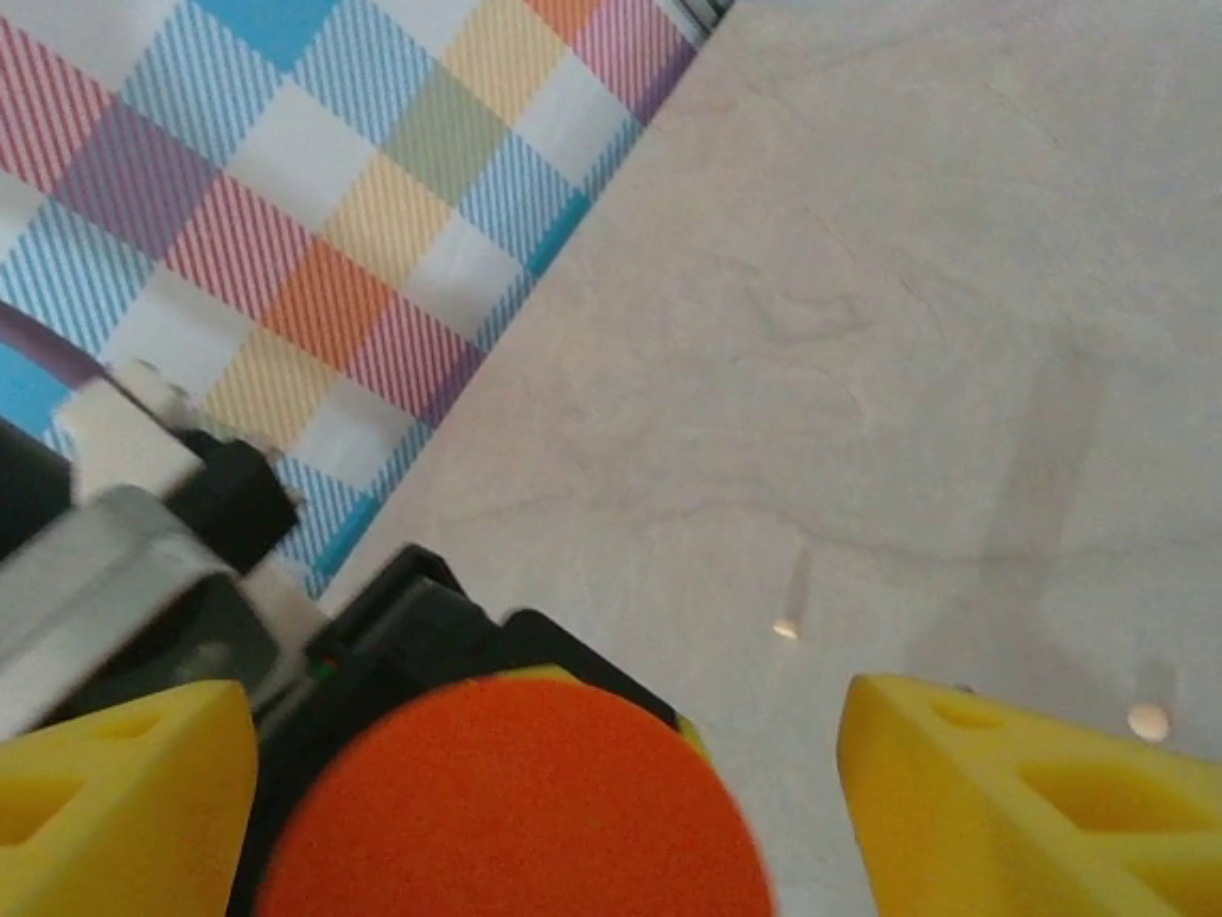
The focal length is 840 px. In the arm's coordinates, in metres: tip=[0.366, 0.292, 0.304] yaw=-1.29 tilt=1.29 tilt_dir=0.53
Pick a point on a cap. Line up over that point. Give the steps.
Cap: pixel (507, 800)
Going straight down, the gripper lands at: (541, 723)
Offset right in the image: about -0.001 m
Offset up in the image: about -0.009 m
Image right, in the arm's axes = (cos(yaw), sin(yaw)) = (cos(-1.29), sin(-1.29)) = (0.277, -0.961)
Image up, in the arm's axes = (-sin(yaw), cos(yaw)) = (0.961, 0.277)
Move = offset right * image right + offset up * image up = -0.001 * (0.277, -0.961) + (-0.009) * (0.961, 0.277) = (-0.009, -0.002) m
Goal = tip + move = (0.366, 0.292) + (-0.009, -0.002) = (0.357, 0.290) m
Length of the move = sqrt((-0.009)^2 + (-0.002)^2) = 0.009 m
Already lined up (within 0.02 m)? 0.009 < 0.02, so yes
